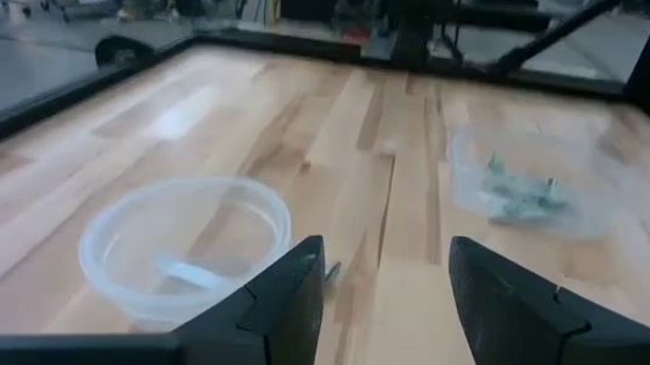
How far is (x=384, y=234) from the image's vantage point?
1.149 ft

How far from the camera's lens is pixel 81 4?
10.941ft

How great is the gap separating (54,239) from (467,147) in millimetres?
450

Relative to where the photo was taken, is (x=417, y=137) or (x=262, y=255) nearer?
(x=262, y=255)

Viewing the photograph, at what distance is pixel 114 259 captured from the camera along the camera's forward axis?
0.303m

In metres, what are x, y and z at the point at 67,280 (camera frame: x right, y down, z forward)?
(-0.177, 0.068, 0.285)

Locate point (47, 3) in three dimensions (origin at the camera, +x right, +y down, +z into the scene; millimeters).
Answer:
(-2211, -1435, 3303)

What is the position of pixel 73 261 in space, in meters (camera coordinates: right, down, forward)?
(-0.182, 0.058, 0.299)

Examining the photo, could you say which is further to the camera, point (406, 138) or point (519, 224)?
point (406, 138)

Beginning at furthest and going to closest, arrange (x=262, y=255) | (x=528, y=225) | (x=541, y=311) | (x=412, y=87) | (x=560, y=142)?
(x=412, y=87)
(x=560, y=142)
(x=528, y=225)
(x=262, y=255)
(x=541, y=311)

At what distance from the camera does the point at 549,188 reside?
0.434m

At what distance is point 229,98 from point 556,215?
0.447m

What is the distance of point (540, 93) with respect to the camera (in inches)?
27.47

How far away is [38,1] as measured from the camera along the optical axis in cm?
331.0

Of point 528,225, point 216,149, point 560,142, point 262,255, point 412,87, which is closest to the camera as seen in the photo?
point 262,255

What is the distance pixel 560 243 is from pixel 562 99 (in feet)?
1.420

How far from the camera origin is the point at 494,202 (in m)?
0.407

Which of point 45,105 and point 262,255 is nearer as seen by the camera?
point 262,255

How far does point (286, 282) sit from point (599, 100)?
2.601 feet

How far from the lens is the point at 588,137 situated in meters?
0.560

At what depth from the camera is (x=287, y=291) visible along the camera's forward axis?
0.240 feet

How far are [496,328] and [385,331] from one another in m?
0.199

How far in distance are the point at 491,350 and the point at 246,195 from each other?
32.1cm
